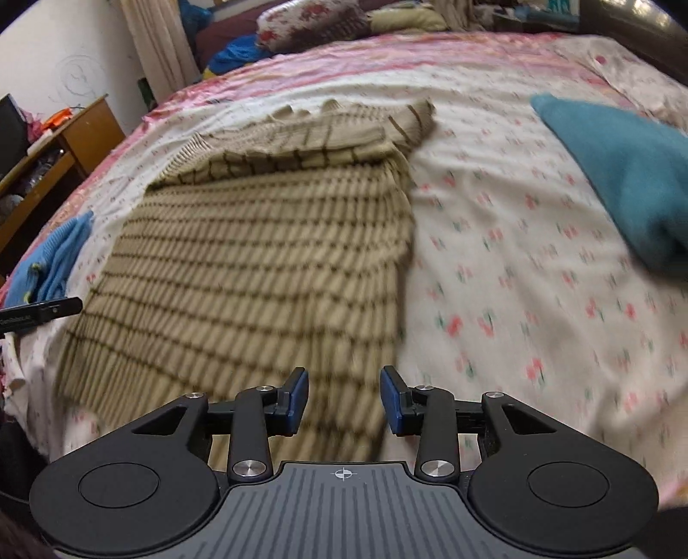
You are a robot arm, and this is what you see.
**Question:** Report the depth value at the spot at pixel [476, 53]. I need it in cm.
**Answer:** about 59.5 cm

**Question:** Distance of the spot at pixel [168, 228] from the lens? I need it in cm.
**Answer:** about 32.3 cm

**Question:** The spot at pixel [259, 335] closer than the spot at pixel [378, 105]?
**Answer:** yes

**Question:** How far off is the spot at pixel [497, 254] from whoever took this picture? I need it in cm.
**Answer:** about 22.3 cm

**Question:** Determine whether the spot at pixel [311, 256] or the spot at pixel [270, 36] is closer to the camera.
**Answer:** the spot at pixel [311, 256]

